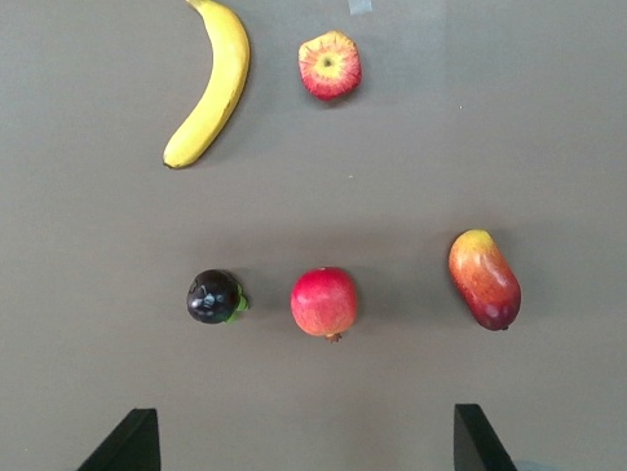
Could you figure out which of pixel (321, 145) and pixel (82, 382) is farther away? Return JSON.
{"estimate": "pixel (82, 382)"}
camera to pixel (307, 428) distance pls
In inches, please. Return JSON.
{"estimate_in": 26.3}
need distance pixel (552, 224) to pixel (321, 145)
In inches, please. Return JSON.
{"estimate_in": 11.2}
